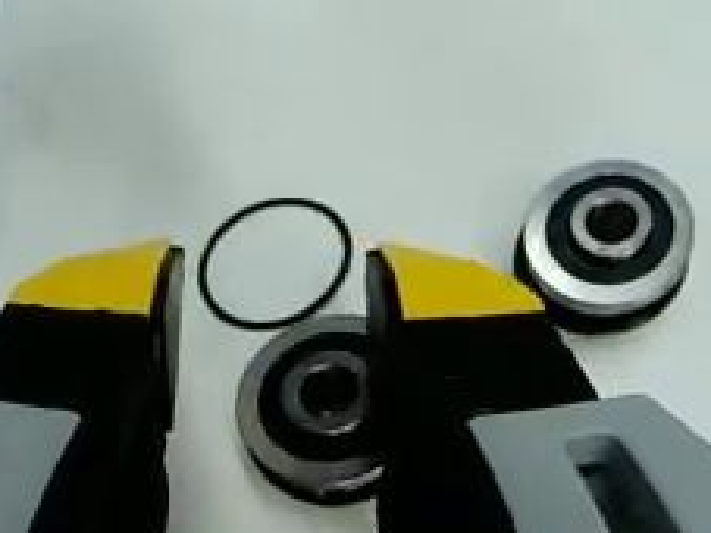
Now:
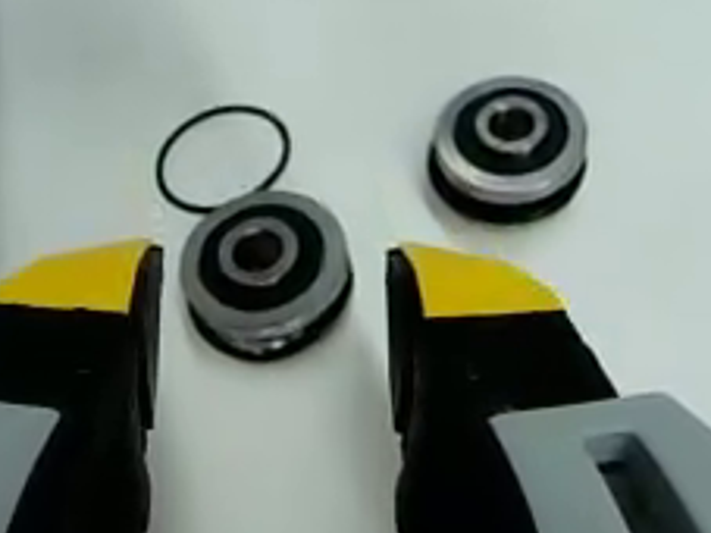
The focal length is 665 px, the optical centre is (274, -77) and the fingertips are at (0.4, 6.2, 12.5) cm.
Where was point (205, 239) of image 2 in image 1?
[265, 373]
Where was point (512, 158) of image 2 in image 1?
[614, 263]
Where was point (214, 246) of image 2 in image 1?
[277, 382]
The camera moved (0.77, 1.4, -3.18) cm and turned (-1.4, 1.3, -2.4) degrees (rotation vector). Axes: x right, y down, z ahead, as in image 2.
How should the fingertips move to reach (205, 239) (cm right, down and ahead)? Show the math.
Same point in image 1: (265, 373)
Lens distortion: too large to triangulate
Estimated depth ≈ 15.2 cm
Right of the camera ≈ -1.7 cm
Down from the camera ≈ 7.9 cm
From the fingertips = (right, down, depth) - fingertips = (-1.7, 7.9, 15.2) - (0.4, 6.2, 12.5) = (-2.1, 1.7, 2.7) cm
Between the fingers? no
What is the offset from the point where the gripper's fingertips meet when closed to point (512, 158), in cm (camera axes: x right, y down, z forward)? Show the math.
Same point in image 1: (614, 263)
Lens distortion: too large to triangulate
Estimated depth ≈ 15.3 cm
Right of the camera ≈ 6.0 cm
Down from the camera ≈ 5.9 cm
From the fingertips = (right, down, depth) - fingertips = (6.0, 5.9, 15.3) - (0.4, 6.2, 12.5) = (5.6, -0.3, 2.8) cm
Between the fingers? no
